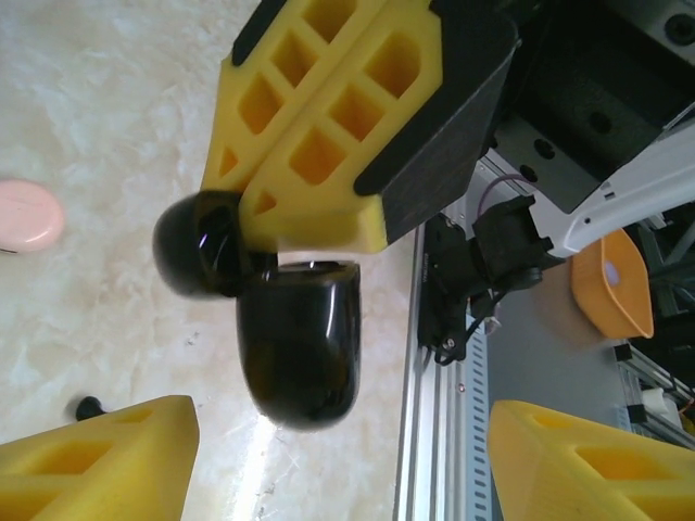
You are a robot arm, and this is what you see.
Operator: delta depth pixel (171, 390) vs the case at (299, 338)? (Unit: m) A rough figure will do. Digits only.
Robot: 0.22
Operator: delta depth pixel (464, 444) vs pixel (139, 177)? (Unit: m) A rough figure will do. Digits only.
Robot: 0.11
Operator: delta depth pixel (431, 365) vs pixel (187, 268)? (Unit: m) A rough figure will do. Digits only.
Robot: 0.39
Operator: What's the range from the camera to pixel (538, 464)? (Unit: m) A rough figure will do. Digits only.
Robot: 0.07
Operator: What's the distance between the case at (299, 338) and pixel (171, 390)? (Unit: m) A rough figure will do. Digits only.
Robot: 0.26
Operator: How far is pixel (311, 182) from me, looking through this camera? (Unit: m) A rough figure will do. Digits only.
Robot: 0.10
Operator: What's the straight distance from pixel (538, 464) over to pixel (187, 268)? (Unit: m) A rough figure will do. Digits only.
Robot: 0.07
